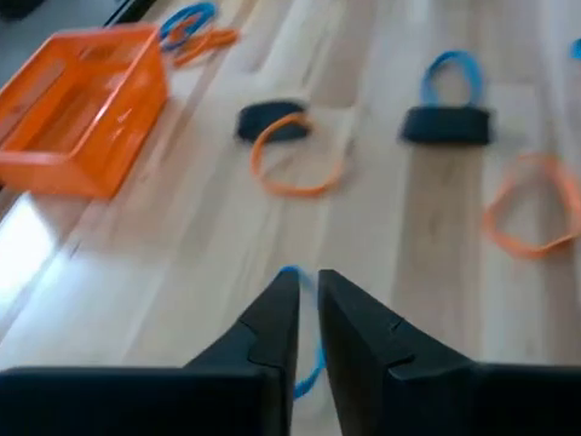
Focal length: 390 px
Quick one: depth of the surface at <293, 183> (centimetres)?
It's roughly 26.5 cm from the lens.
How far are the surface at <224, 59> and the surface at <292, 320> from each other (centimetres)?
It's about 34.7 cm.
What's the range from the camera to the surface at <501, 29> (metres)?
Depth: 0.325 m.
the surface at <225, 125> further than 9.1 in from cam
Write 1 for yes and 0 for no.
1
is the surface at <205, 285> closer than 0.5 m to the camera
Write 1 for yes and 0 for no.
1
